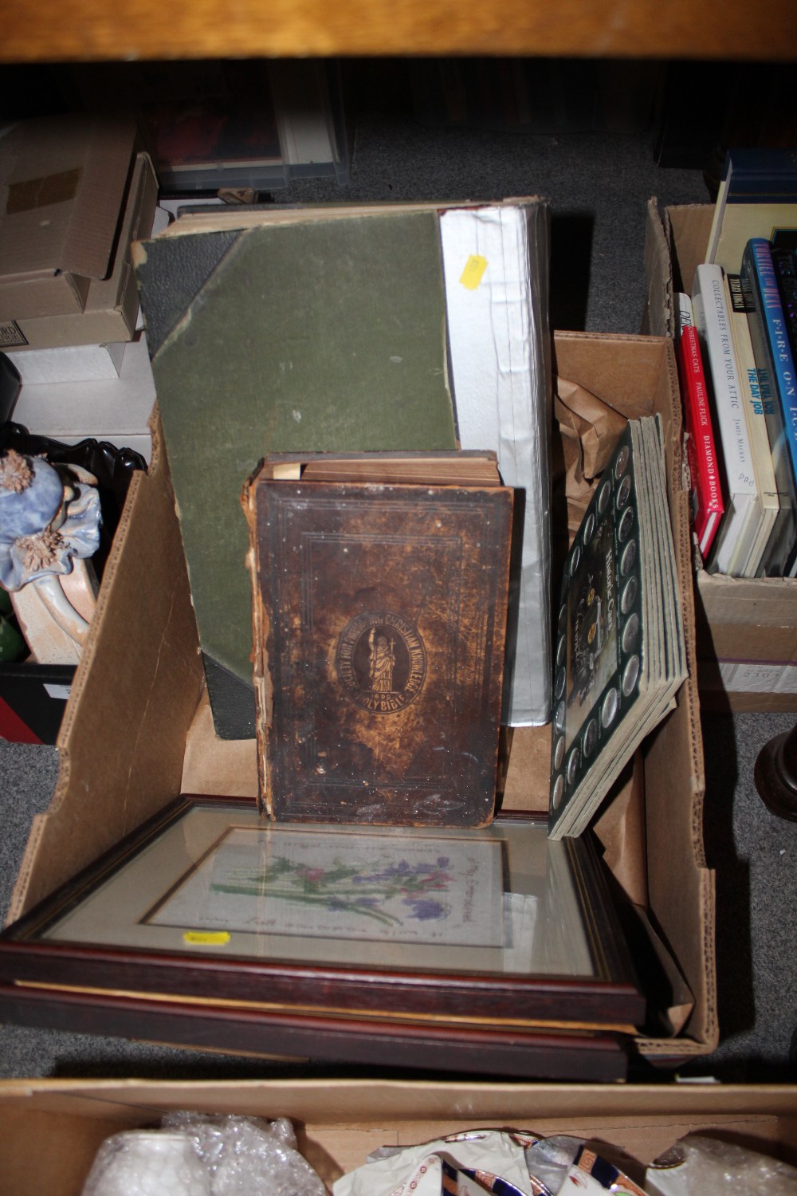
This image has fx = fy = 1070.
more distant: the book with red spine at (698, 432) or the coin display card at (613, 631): The book with red spine
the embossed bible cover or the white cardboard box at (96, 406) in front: The embossed bible cover
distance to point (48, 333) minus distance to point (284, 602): 314 millimetres
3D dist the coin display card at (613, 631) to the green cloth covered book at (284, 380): 300 millimetres
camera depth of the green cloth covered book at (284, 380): 785 millimetres
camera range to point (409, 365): 778 millimetres
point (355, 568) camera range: 771 millimetres
